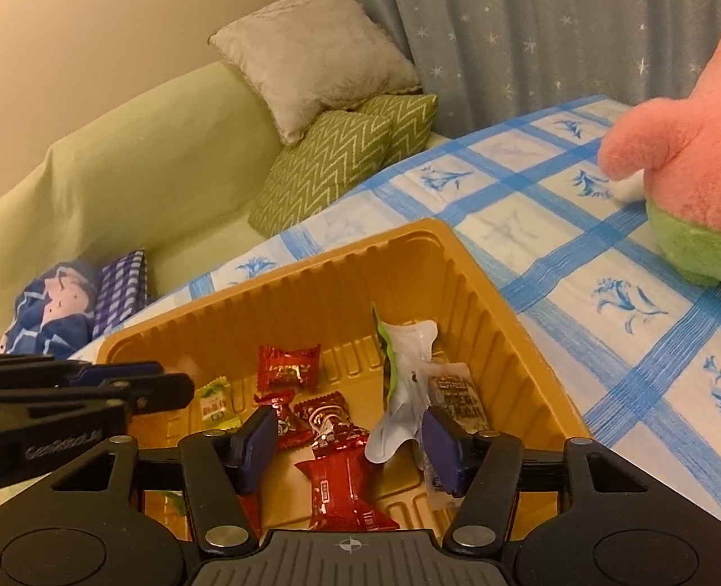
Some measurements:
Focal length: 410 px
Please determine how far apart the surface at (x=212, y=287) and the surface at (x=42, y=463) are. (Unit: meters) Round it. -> 0.32 m.
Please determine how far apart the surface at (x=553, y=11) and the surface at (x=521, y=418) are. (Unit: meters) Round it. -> 0.74 m.
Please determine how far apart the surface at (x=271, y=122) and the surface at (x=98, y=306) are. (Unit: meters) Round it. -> 0.68 m.
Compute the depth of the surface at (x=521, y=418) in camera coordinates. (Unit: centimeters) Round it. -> 19 cm.
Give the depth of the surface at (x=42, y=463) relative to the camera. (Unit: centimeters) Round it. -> 10 cm.
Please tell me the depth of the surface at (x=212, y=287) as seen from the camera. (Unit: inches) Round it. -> 16 in.
